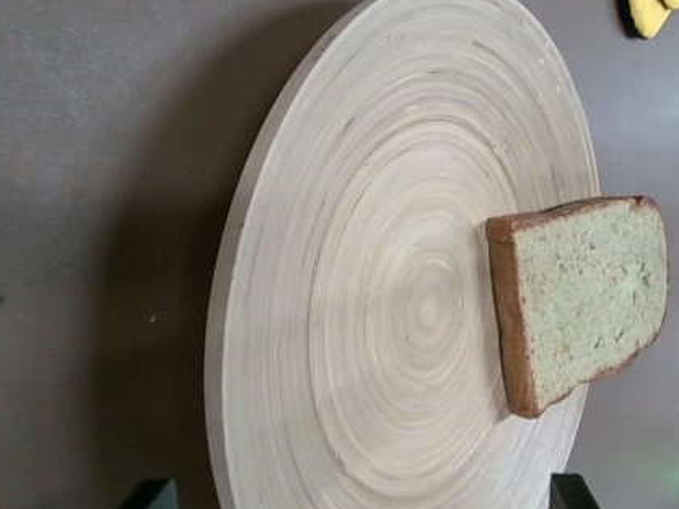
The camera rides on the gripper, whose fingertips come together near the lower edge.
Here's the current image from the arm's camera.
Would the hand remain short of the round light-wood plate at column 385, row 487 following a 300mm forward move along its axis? no
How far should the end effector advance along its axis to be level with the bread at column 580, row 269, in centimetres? 21.2
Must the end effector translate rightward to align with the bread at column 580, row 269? yes
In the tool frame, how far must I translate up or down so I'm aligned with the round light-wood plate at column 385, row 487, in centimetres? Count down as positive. 5.6
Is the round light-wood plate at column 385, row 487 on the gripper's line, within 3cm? no
